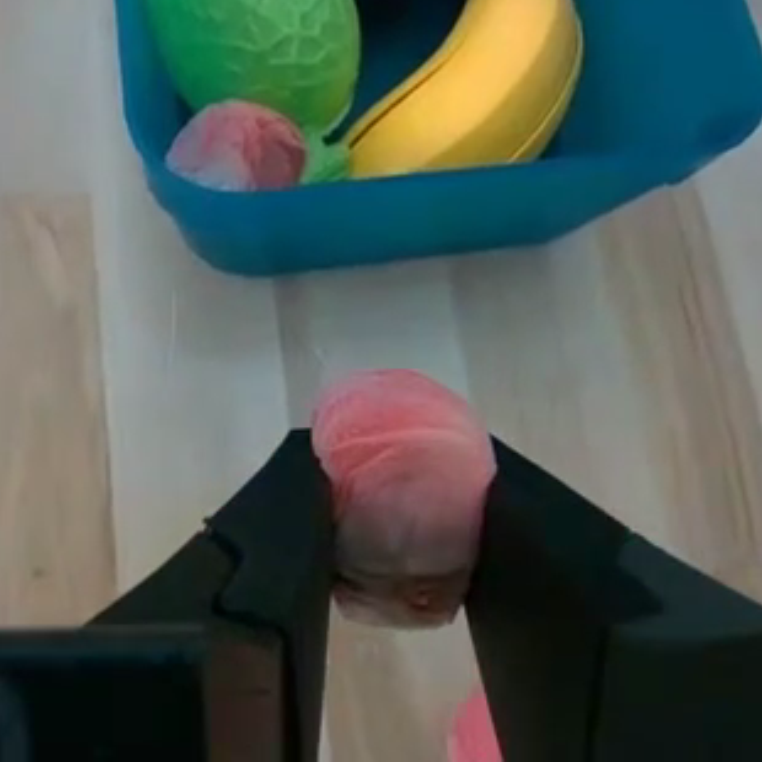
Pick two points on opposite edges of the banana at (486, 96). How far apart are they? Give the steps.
True size ~ 3.6 cm
Edges: (432, 54), (546, 144)
Apparent size = sqrt((546 - 432)**2 + (144 - 54)**2) = 145 px
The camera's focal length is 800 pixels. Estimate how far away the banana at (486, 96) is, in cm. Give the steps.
Depth = focal length * true size / apparent size = 800 * 3.6 / 145 = 19.9 cm
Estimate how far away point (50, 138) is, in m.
0.228
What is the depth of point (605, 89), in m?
0.212
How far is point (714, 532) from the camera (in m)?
0.205
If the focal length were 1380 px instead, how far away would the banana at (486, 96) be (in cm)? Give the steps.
Depth = focal length * true size / apparent size = 1380 * 3.6 / 145 = 34.3 cm
